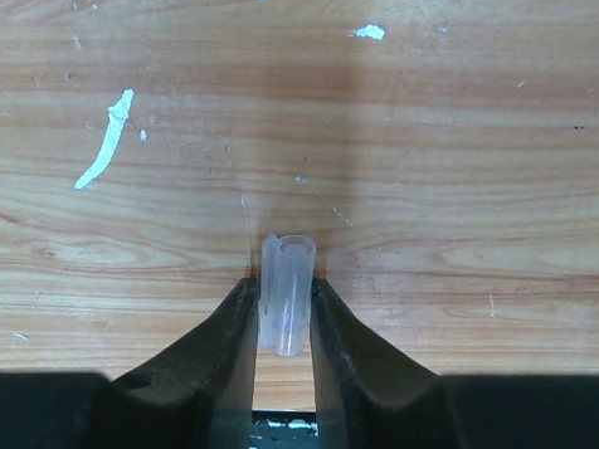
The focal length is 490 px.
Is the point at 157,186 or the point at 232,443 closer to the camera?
the point at 232,443

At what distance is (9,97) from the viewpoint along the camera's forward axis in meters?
0.119

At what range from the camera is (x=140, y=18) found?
0.108 metres

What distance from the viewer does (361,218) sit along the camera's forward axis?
5.37 inches

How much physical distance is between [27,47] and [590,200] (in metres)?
0.147

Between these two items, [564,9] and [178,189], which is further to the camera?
[178,189]

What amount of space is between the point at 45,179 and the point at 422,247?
0.107m

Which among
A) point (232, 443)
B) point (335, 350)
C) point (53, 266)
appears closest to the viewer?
point (232, 443)

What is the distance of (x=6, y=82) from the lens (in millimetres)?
117

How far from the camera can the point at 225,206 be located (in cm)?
13.5

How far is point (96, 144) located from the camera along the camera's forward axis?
0.125 m

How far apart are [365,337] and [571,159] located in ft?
0.242

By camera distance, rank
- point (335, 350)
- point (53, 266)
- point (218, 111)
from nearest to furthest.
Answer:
point (335, 350) < point (218, 111) < point (53, 266)

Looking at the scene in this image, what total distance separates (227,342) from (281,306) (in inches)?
2.16

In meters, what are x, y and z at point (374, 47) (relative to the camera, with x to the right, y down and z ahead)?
(0.017, -0.040, 0.111)

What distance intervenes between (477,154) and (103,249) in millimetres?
108

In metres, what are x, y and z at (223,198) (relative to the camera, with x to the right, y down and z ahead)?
(-0.021, -0.007, 0.134)

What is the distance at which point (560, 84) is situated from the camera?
115 millimetres

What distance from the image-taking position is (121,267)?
0.486 ft

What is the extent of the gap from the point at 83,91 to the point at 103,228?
0.041 metres

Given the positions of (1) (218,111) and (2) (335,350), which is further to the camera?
(1) (218,111)

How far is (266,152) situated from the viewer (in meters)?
0.126

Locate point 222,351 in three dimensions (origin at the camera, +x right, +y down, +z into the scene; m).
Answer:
(-0.014, 0.023, 0.089)
